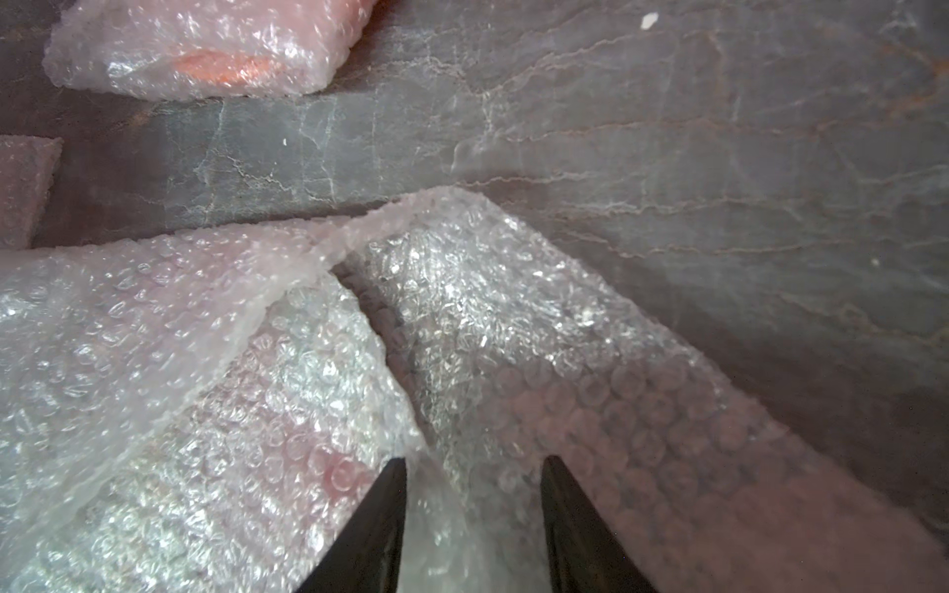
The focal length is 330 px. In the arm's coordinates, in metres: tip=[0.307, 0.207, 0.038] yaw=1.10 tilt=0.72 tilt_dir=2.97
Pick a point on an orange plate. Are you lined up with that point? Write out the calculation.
Orange plate: pixel (226, 66)
Where the gripper would land if lowered vertically: (488, 457)
Offset right in the image ≈ -0.112 m
Offset up in the image ≈ 0.153 m
Image right, in the arm's axes = (cos(yaw), sin(yaw)) = (cos(1.10), sin(1.10)) = (0.454, 0.891)
Image up, in the arm's axes = (-sin(yaw), cos(yaw)) = (-0.891, 0.454)
Move = offset right × image right + offset up × image up = -0.112 × (0.454, 0.891) + 0.153 × (-0.891, 0.454) = (-0.187, -0.030) m
Target = tip + move = (0.307, 0.207) + (-0.187, -0.030) = (0.120, 0.177) m
Distance to move = √((-0.187)² + (-0.030)²) = 0.189 m
Lined up (within 0.02 m)? 0.189 ≥ 0.02, so no
